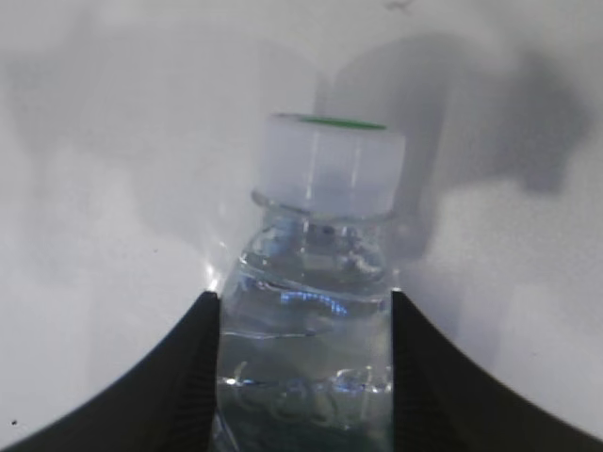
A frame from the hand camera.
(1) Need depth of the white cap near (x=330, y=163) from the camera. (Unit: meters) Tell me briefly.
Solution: The camera is separated from the white cap near (x=330, y=163) by 0.132 m.
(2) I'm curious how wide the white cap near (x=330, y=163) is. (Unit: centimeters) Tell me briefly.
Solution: The estimated width of the white cap near (x=330, y=163) is 4.0 cm.
